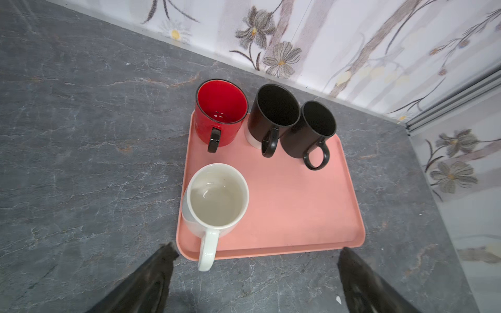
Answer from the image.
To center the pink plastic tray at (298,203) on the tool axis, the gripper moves 91 millimetres right and 159 millimetres down.
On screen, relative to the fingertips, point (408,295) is lower.
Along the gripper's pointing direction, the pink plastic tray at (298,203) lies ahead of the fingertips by 221 millimetres.
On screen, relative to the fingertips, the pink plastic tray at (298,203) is higher.
